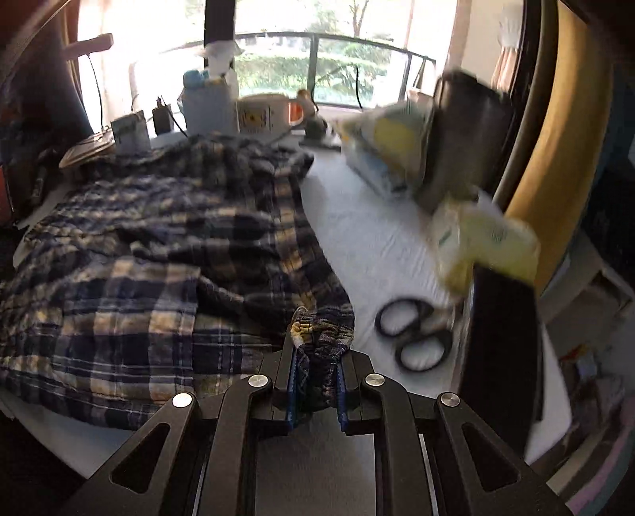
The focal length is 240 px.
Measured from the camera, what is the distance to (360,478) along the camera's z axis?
0.316ft

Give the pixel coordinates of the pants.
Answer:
(139, 258)

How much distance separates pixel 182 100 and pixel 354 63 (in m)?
1.80

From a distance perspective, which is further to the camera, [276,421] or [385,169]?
[385,169]

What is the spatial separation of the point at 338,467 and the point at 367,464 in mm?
16

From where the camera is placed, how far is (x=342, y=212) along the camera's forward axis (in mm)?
243

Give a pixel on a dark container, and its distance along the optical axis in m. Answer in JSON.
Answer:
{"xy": [464, 131], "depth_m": 0.169}

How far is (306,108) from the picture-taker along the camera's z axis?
371mm

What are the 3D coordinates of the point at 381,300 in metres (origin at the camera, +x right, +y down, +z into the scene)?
(0.048, 0.021, 0.175)

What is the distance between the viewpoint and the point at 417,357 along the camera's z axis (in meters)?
0.14

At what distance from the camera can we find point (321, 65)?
4.512 ft

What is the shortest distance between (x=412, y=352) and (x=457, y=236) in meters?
0.10

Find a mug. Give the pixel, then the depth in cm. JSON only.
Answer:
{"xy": [266, 115], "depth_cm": 35.2}

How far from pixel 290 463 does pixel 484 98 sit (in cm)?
30.5

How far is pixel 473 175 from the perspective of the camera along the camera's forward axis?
196 mm

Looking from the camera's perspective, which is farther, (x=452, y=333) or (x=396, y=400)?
(x=452, y=333)

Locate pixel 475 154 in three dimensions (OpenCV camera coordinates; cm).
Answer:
(15.5, -11.4, 18.0)

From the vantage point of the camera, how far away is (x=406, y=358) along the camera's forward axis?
0.14 metres

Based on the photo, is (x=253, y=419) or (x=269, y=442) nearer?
(x=253, y=419)

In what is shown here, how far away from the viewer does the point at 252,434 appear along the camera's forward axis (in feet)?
0.19
